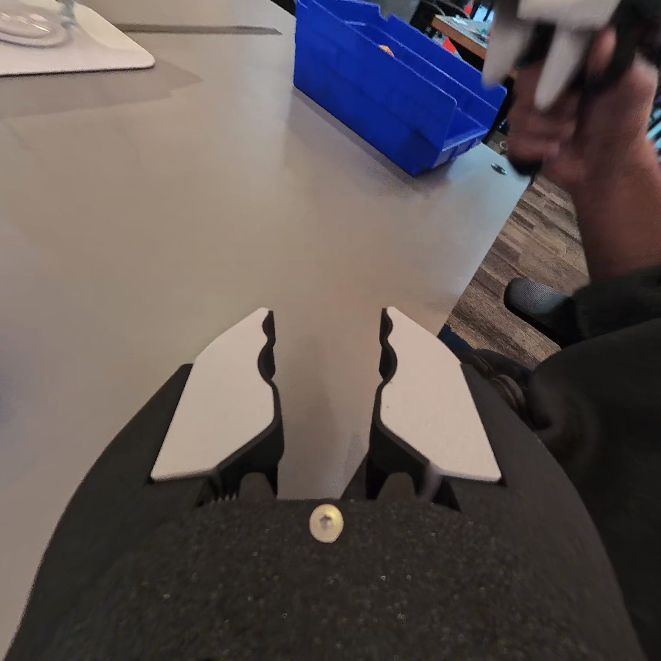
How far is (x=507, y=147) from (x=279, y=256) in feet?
0.79

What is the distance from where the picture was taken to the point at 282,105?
414 millimetres

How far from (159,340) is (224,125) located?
0.994 feet

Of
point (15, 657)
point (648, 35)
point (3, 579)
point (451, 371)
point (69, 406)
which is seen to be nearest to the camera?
point (15, 657)

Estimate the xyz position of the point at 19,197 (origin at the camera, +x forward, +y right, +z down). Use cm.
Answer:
(21.3, -23.9, -10.2)

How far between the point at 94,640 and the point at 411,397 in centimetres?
7.2

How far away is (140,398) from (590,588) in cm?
20.1

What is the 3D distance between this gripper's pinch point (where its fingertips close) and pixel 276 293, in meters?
0.11

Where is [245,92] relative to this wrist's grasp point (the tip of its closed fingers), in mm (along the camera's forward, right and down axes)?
(257, -122, -334)

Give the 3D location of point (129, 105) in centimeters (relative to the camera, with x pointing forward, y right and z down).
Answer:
(30.8, -22.3, -25.0)

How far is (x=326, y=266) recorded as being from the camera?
10.70 inches

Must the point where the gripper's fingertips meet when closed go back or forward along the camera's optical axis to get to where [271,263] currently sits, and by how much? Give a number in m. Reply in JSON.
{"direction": "forward", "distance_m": 0.111}

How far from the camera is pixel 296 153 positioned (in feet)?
1.18

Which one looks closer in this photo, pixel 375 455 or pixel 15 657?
pixel 15 657

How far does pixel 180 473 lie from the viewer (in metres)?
0.06

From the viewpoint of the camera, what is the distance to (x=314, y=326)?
23.3 cm

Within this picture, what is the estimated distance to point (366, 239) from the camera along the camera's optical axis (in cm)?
31.3

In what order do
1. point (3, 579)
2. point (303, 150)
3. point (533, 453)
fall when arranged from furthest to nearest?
point (303, 150) > point (3, 579) > point (533, 453)

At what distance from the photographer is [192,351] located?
19.2cm

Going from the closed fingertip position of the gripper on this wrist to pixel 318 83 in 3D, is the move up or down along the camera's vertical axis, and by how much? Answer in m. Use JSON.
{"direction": "up", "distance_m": 0.374}

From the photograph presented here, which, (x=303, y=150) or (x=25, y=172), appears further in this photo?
(x=303, y=150)

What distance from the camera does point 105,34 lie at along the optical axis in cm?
36.0

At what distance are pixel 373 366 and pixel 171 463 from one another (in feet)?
0.60

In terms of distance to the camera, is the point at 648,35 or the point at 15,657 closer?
the point at 15,657

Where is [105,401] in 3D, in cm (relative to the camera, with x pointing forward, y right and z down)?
(16.3, -13.2, 4.2)

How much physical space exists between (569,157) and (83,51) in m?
0.55

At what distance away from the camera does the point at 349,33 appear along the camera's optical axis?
0.36 m
